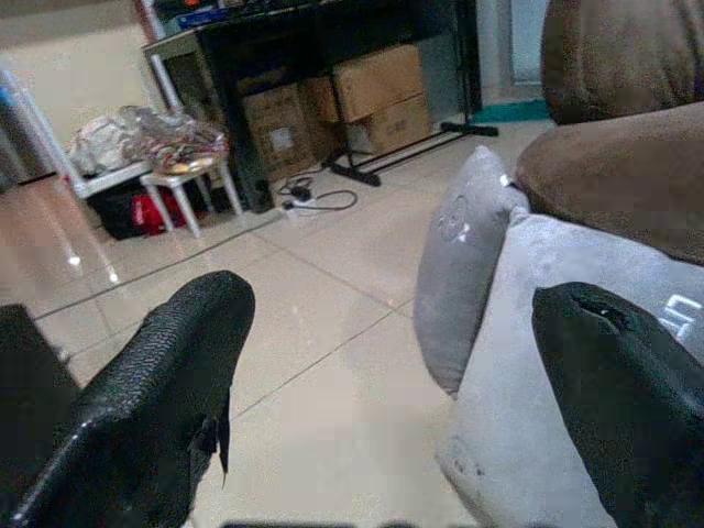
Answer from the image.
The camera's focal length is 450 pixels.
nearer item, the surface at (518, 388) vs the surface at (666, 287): The surface at (666, 287)
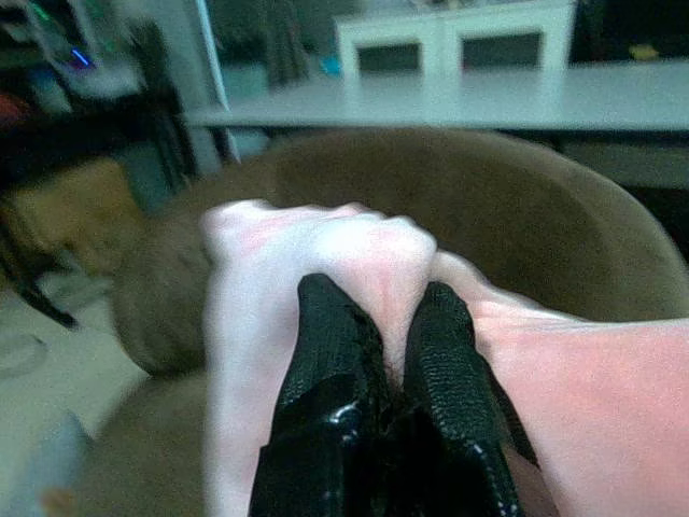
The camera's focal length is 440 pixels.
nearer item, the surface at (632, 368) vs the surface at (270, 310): The surface at (632, 368)
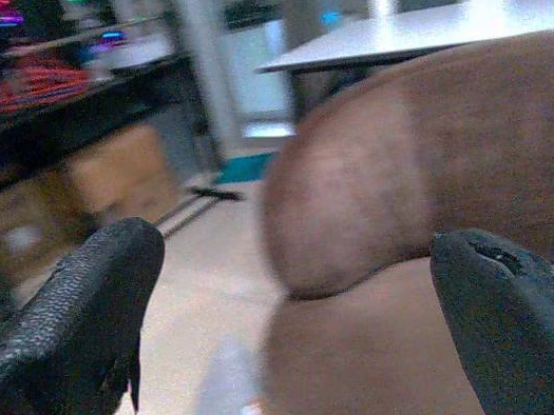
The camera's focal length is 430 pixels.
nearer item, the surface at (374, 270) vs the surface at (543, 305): The surface at (543, 305)
